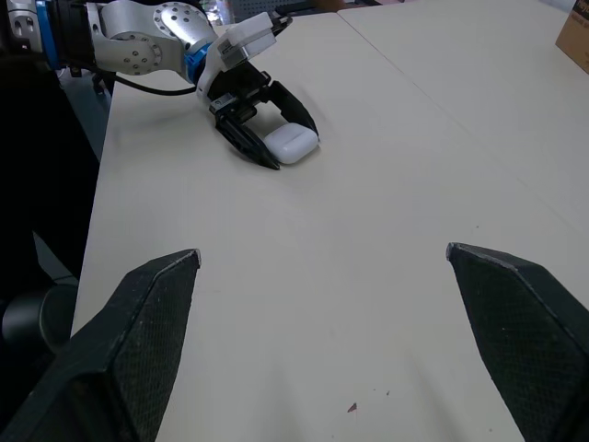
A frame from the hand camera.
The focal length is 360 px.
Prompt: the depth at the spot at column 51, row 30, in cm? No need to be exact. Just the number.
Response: 32

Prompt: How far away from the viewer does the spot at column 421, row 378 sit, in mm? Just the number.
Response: 206

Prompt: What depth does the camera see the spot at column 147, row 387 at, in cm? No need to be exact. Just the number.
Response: 7

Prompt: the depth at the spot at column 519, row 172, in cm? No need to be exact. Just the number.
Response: 34

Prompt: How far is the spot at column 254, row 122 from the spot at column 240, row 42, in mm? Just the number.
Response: 112

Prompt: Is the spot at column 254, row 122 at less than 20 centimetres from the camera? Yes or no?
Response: No

